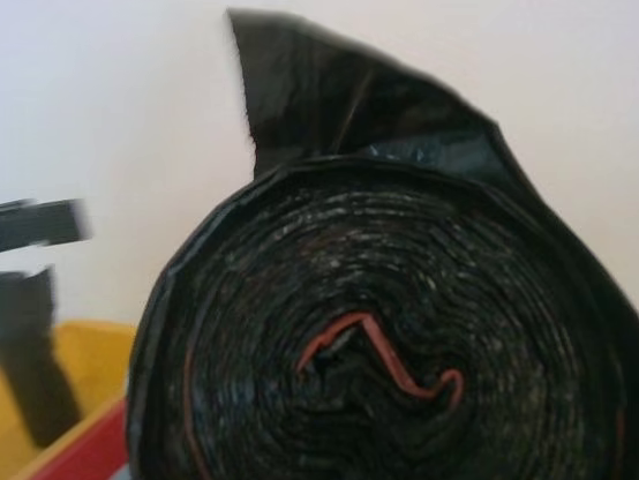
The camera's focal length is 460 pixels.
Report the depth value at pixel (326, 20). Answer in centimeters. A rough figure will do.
37 centimeters
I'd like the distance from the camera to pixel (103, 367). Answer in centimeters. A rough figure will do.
50 centimeters
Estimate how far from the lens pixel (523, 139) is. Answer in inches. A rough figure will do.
13 inches
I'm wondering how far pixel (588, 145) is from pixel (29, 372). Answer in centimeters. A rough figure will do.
49 centimeters
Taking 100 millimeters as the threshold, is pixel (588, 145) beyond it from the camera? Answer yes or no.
yes
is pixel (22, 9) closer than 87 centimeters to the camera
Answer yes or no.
yes
